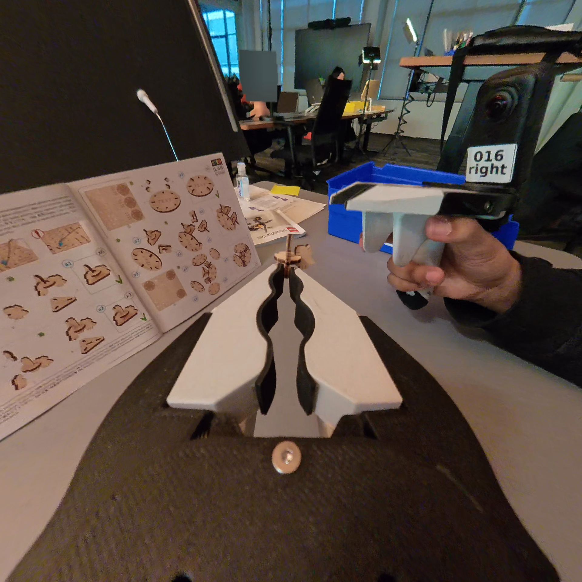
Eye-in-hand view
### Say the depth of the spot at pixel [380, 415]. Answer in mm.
62 mm

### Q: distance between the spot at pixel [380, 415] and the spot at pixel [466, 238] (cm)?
18.1 cm

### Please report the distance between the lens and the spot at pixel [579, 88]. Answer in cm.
390.9 cm

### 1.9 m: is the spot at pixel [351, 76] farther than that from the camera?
yes

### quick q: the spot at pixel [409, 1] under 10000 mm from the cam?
yes

